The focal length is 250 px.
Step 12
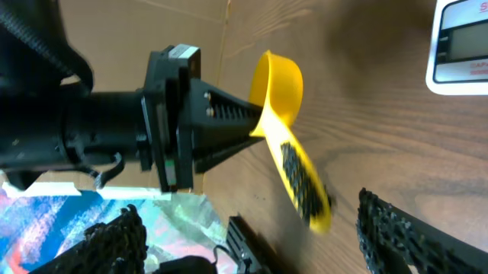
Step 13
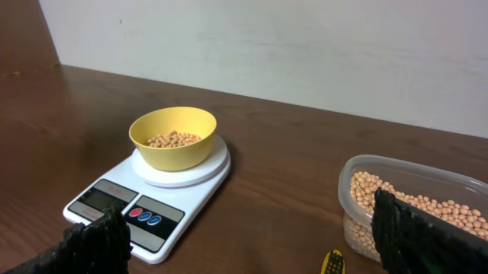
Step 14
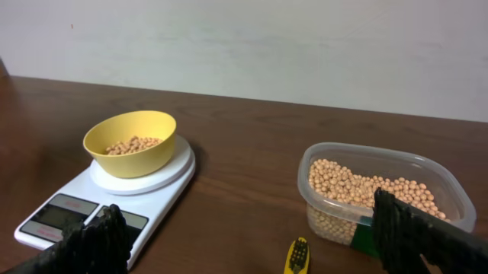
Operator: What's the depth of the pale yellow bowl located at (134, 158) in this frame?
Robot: Approximately 293 millimetres.
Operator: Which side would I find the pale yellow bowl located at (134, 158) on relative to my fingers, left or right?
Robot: Left.
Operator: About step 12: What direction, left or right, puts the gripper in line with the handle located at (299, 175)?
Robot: Right.
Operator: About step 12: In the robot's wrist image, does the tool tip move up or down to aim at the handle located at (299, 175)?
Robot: Up.
